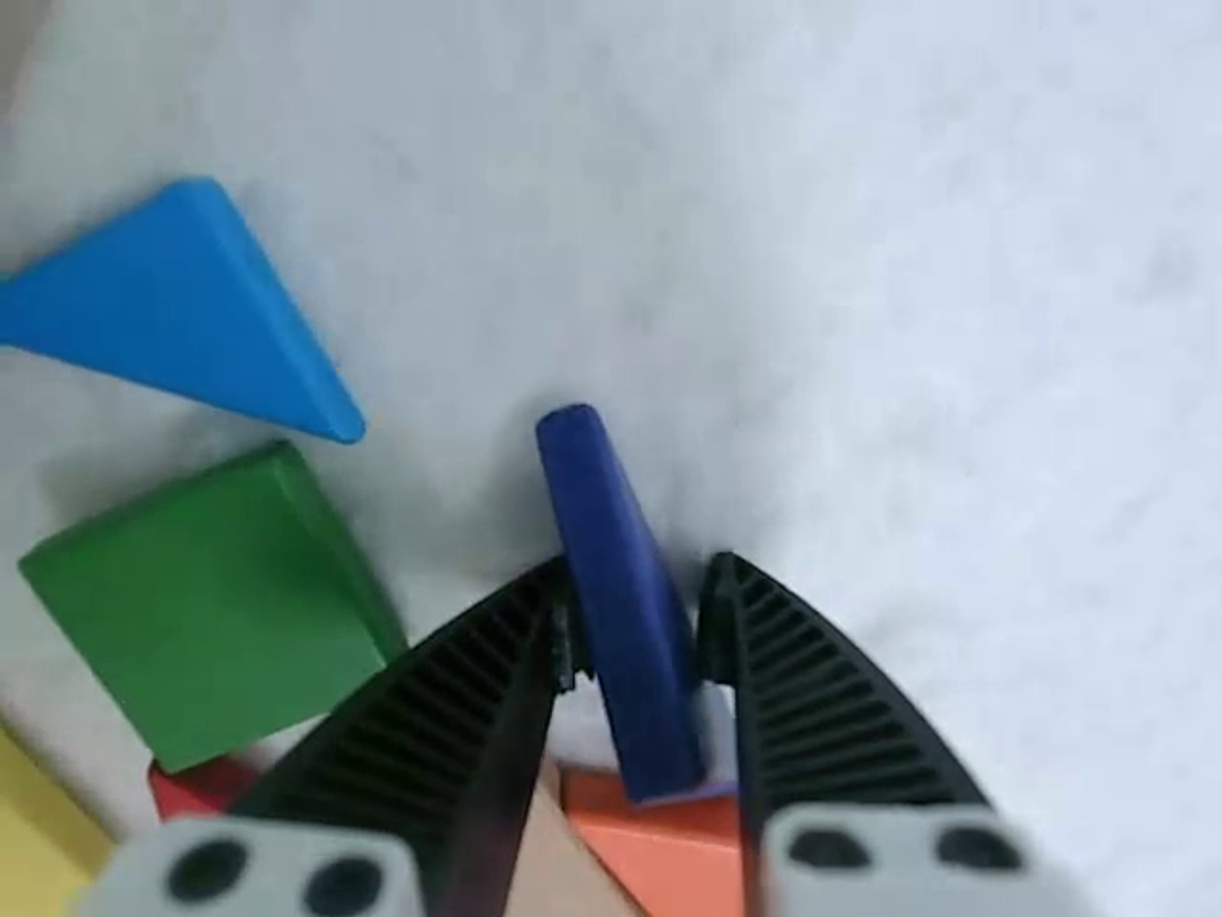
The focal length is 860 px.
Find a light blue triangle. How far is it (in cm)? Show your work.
Location: (182, 312)
Edges: (171, 392), (229, 196)
Size in pixels = sqrt((229 - 171)**2 + (392 - 196)**2) = 204 px
True size ~ 2.3 cm
Distance from the camera = focal length * true size / size in pixels = 860 * 2.3 / 204 = 9.7 cm
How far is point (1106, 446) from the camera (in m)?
0.12
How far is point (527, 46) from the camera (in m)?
0.10
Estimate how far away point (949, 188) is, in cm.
10.7
